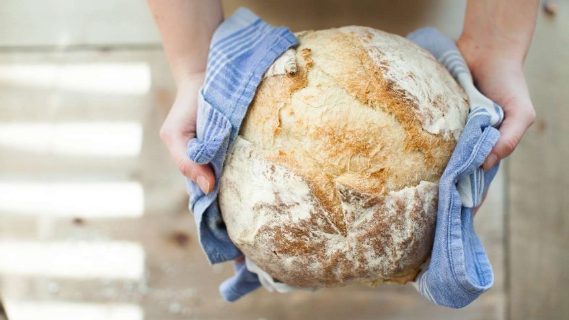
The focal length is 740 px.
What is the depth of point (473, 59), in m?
0.843
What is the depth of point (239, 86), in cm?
73.3
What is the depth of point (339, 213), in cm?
70.0
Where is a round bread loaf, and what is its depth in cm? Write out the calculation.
Pixel: (344, 161)
Endpoints: (282, 280), (403, 38)
Span in the image = √((403 − 282)² + (280 − 38)²) = 271 px
Real span ≈ 26.0 cm
Depth = focal length × real span ÷ span in the image = 740 × 26.0 ÷ 271 = 71.0 cm
